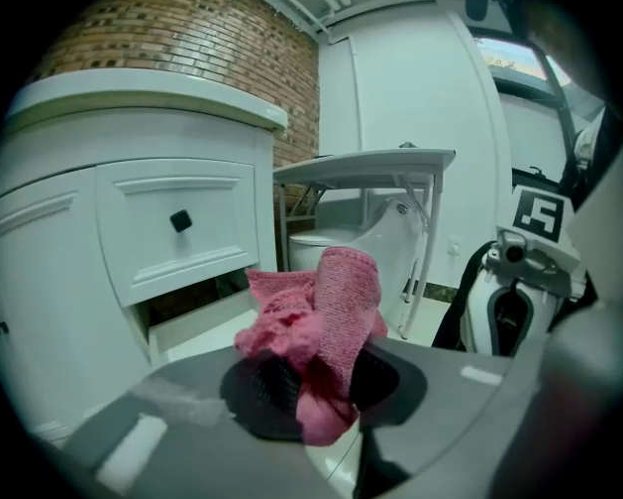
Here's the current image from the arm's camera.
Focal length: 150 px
Q1. depth from camera for the surface at <186, 197>
A1. The estimated depth of the surface at <186, 197> from the camera is 8.4 in.

Q2. Can you tell how far the surface at <334, 308> is from the camera?
A2. The z-distance from the camera to the surface at <334, 308> is 2.8 in.

Q3. what depth is the cloth near <326, 308> at
A3. The camera depth at the cloth near <326, 308> is 2.8 in.

Q4. I'd like the distance from the camera to the surface at <408, 248>.
A4. Measured from the camera, the surface at <408, 248> is 20.7 in away.

Q5. Along the viewing direction, how far away is the surface at <321, 116>?
A5. The surface at <321, 116> lies at roughly 44.3 in from the camera.

Q6. camera to the surface at <402, 349> distance pls
A6. From the lens, the surface at <402, 349> is about 2.4 in away.

Q7. What is the depth value of the surface at <290, 192>?
A7. The distance between the lens and the surface at <290, 192> is 40.8 in.

Q8. Taking 46 in as the threshold, is the surface at <394, 262> beyond it from the camera? Write 1 for yes and 0 for no.
A8. 0

